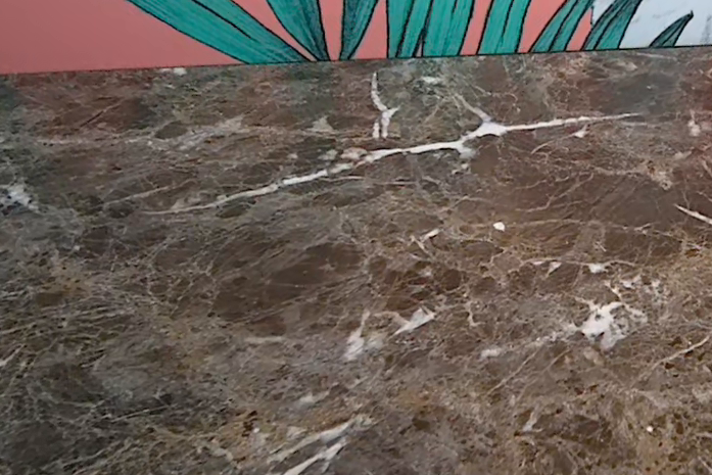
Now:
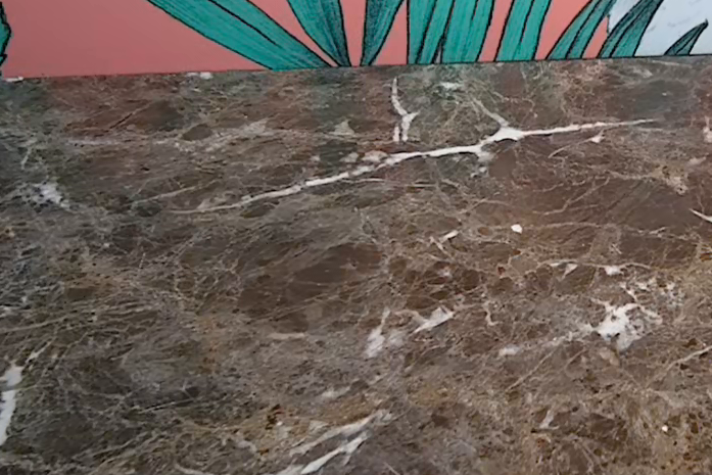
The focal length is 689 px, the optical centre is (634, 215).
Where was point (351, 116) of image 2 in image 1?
[330, 112]
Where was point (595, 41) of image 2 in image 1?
[578, 33]
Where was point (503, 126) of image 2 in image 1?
[485, 121]
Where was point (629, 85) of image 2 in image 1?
[613, 78]
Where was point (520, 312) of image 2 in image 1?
[503, 312]
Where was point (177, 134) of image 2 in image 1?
[150, 132]
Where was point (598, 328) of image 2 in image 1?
[582, 327]
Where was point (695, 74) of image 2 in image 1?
[680, 66]
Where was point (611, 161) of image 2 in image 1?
[595, 157]
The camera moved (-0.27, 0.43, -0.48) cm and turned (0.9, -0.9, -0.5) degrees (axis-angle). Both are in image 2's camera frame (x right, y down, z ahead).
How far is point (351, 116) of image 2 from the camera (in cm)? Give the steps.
Same point in image 1: (330, 112)
Lens distortion: small
With the camera's turn undone = (330, 112) rotated by (-0.9, 0.9, 0.5) degrees = (344, 121)
Disparity in x = 344 - 351 = -7 px, too small to triangulate
Depth by eye: about 45.2 cm
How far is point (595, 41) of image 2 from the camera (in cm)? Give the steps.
Same point in image 1: (578, 33)
Lens distortion: small, but non-square pixels can throw off triangulation
Depth by eye: about 55.8 cm
